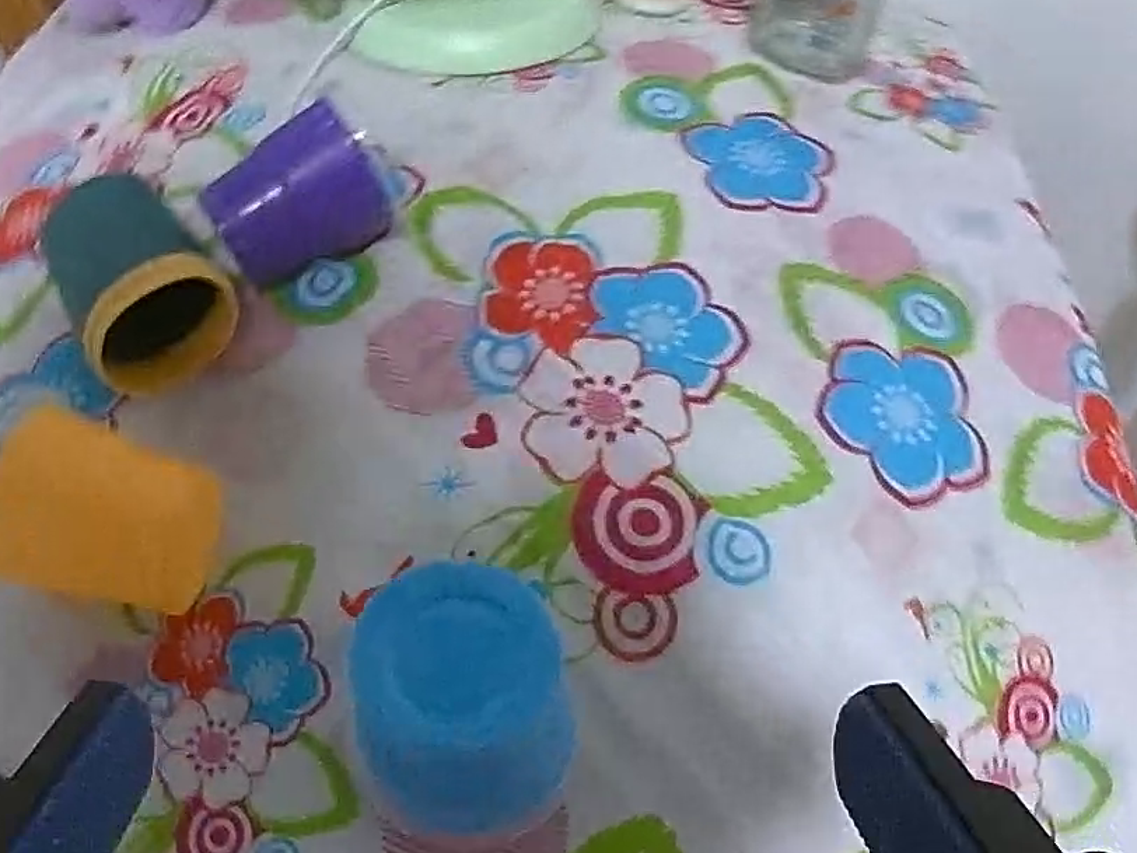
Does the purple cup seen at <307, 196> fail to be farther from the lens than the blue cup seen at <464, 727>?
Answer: no
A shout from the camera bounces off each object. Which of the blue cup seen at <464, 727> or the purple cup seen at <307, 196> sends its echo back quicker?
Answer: the blue cup
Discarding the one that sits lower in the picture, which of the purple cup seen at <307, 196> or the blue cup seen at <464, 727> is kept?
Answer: the purple cup
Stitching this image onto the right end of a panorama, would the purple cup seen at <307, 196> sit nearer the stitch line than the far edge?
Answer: yes
